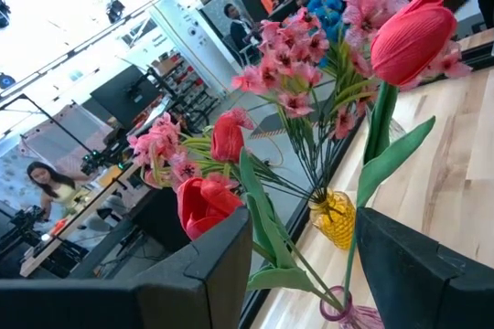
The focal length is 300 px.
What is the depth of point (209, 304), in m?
0.06
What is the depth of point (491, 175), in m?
0.43
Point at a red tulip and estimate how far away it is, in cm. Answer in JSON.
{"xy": [209, 202], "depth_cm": 13.3}
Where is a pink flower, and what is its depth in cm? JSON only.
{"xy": [295, 103], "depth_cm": 28.5}
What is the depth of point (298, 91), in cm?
27.8
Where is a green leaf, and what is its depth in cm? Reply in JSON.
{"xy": [381, 165], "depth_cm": 18.7}
